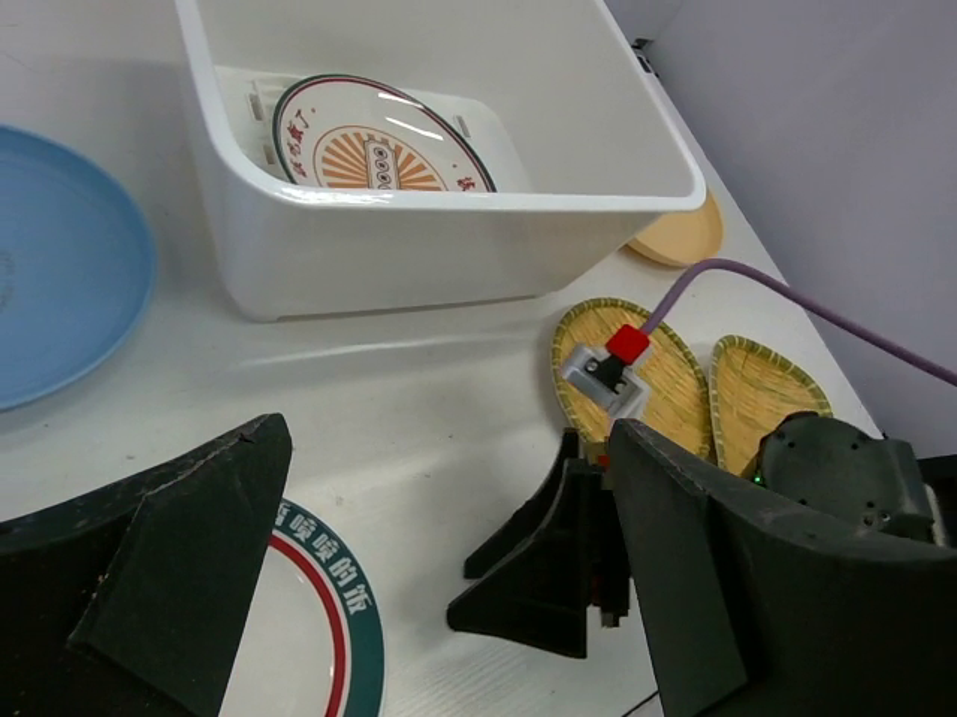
[request] Is the orange-centre plate @ 374,142 positioned to the left or right of the gripper in this frame?
[reply] I'm going with left.
[request] Based on this wrist cam shot, is the blue plate @ 60,269 left of where the TCP is now? Yes or no?
[reply] Yes.
[request] tool tip to the bin @ 449,224, distance please
[reply] Something like 19.6 centimeters.
[request] Is the gripper going to be short of the blue plate @ 60,269 even after moving 50 centimeters in the direction it points? Yes or no?
[reply] No.
[request] Robot, how far are your fingertips from the green-red plate @ 322,628?
[reply] About 25.2 centimeters.
[request] I need the approach-axis distance from the fingertips to the orange-centre plate @ 374,142.
[reply] About 36.8 centimeters, forward only.
